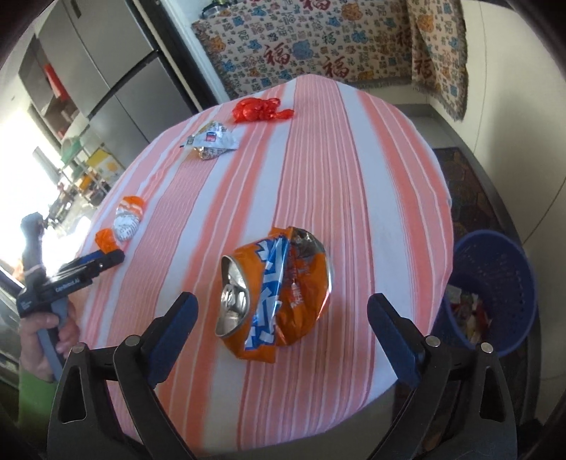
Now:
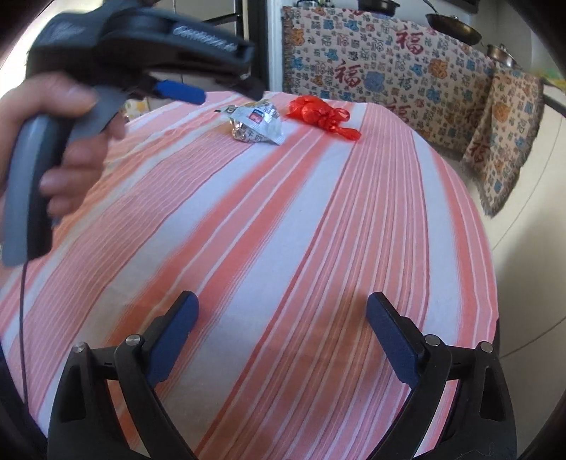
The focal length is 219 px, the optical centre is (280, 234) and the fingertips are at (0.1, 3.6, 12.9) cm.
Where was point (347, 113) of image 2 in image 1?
[277, 99]
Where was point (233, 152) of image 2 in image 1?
[207, 170]
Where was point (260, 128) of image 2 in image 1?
[218, 144]
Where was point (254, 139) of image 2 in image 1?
[217, 153]
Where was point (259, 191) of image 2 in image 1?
[233, 188]
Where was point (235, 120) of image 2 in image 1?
[197, 146]
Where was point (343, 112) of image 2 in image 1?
[274, 100]
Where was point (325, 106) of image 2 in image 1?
[259, 102]
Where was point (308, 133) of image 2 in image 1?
[255, 129]
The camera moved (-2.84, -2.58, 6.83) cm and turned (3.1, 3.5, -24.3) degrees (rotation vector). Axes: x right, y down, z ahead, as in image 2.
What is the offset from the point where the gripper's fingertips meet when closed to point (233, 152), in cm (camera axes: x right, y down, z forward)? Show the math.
Match in image 1: (207, 170)
Lens distortion: small
With the camera's turn undone = (207, 170) rotated by (-3.1, -3.5, 24.3) degrees = (224, 154)
Parallax in x = 224 - 233 = -9 px, too small to triangulate
Depth by eye ≈ 23.0 cm
Right of the camera ≈ -5.3 cm
Down from the camera ≈ -9.2 cm
From the fingertips = (right, down, depth) - fingertips = (-5.3, -9.2, 23.0) - (0.1, 3.6, 12.9) = (-5.4, -12.8, 10.1) cm
Would closing now pinch that exact spot? no
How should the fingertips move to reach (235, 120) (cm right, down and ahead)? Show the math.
Match in image 1: (197, 146)
Lens distortion: too large to triangulate
Depth by eye ≈ 22.3 cm
Right of the camera ≈ -5.2 cm
Down from the camera ≈ -13.1 cm
From the fingertips = (right, down, depth) - fingertips = (-5.2, -13.1, 22.3) - (0.1, 3.6, 12.9) = (-5.3, -16.7, 9.4) cm
Would closing now pinch that exact spot? no
